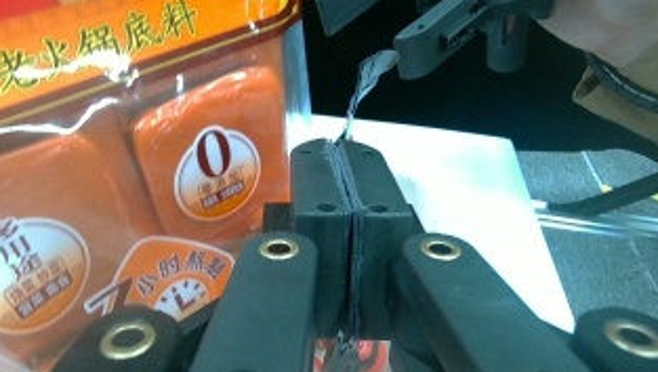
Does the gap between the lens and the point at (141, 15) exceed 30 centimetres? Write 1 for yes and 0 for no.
0
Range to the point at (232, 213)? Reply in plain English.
In camera coordinates, the point at (232, 213) has a depth of 17.7 centimetres.
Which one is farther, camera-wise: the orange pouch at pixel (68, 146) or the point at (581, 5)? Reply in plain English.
Of the pair the orange pouch at pixel (68, 146) and the point at (581, 5), the one farther out is the point at (581, 5).
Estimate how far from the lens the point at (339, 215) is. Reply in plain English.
The camera sees the point at (339, 215) at a depth of 9.0 centimetres.
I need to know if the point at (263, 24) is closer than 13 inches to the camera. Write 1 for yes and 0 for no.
1
